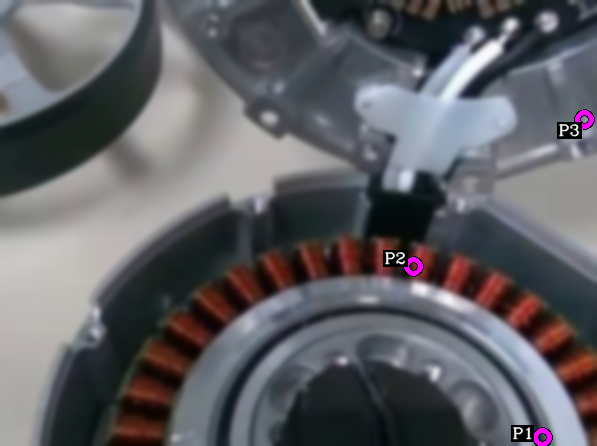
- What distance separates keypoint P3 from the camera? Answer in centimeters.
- From the lens, keypoint P3 is about 11.3 centimeters away.
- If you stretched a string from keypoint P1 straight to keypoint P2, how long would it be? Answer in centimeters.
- The estimated distance from keypoint P2 to keypoint P1 is 3.4 centimeters.
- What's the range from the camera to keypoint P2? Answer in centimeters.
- Keypoint P2 appears at a camera distance of 12.2 centimeters.
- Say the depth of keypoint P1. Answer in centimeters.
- Keypoint P1 has a depth from the camera of 10.7 centimeters.
